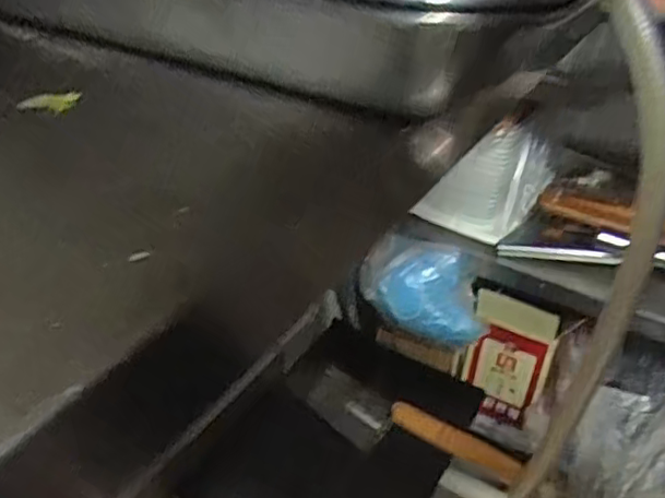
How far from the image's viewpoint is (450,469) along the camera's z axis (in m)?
0.799

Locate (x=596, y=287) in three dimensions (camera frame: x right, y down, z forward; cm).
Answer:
(41.3, 6.1, 103.4)

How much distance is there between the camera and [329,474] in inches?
32.40

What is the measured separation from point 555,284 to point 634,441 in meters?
0.303

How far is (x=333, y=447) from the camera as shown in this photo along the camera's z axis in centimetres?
83.8

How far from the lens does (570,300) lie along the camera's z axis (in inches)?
41.31

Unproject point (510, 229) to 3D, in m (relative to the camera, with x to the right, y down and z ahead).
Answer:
(0.315, -0.034, 1.172)

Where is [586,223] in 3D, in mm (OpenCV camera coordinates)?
(423, -43, 1102)

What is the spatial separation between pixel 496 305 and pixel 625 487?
0.353 metres

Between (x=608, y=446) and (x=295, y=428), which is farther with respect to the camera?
(x=608, y=446)

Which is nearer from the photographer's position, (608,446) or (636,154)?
(608,446)

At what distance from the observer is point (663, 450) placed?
3.596 ft

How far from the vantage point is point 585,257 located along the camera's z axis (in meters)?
1.034

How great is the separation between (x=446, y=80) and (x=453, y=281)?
2.846ft

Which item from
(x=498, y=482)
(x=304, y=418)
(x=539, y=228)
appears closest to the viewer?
(x=498, y=482)

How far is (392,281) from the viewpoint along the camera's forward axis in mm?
1022

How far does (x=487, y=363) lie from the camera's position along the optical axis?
1.213 m

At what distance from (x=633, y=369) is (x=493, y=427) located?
279mm

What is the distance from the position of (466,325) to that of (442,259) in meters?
0.113

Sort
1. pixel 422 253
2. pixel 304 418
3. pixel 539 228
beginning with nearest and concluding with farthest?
pixel 304 418, pixel 422 253, pixel 539 228

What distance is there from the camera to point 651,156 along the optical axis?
1269 mm

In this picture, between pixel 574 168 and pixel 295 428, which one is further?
pixel 574 168

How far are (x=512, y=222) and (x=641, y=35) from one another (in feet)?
1.618
